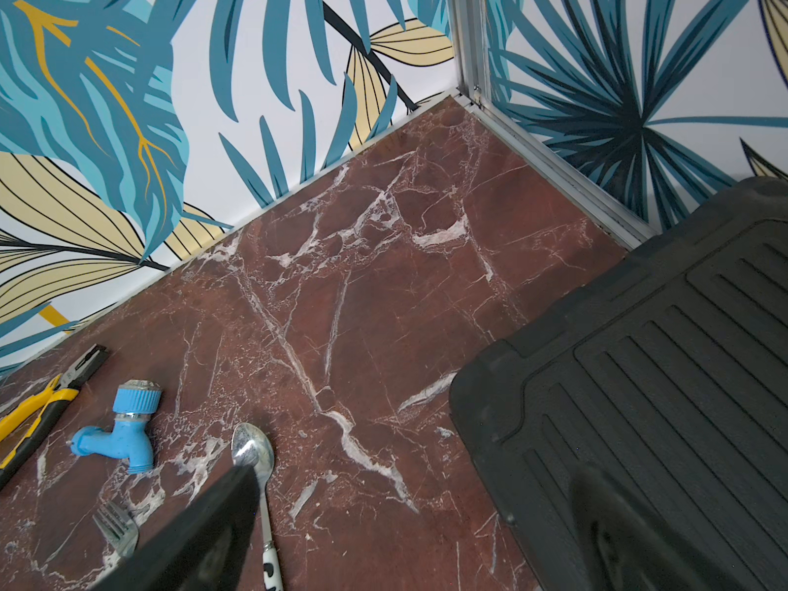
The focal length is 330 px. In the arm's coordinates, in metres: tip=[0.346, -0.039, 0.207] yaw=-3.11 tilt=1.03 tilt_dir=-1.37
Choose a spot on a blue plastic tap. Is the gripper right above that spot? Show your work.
Blue plastic tap: at (121, 444)
Where the gripper would land: (480, 498)
Gap right in the picture ≈ -0.349 m
Gap up in the picture ≈ 0.043 m
Picture right, in the arm's axes = (cos(yaw), sin(yaw)) = (cos(-3.11), sin(-3.11)) = (-1.000, -0.032)
Picture up, in the arm's axes = (-sin(yaw), cos(yaw)) = (0.032, -1.000)
Move = gap right × picture right + gap up × picture up = -0.349 × (-1.000, -0.032) + 0.043 × (0.032, -1.000) = (0.350, -0.032) m
New position = tip + move = (0.346, -0.039) + (0.350, -0.032) = (0.696, -0.071) m
Length of the move = √(0.350² + (-0.032)²) = 0.351 m
Lined up (within 0.02 m)? 0.351 ≥ 0.02, so no
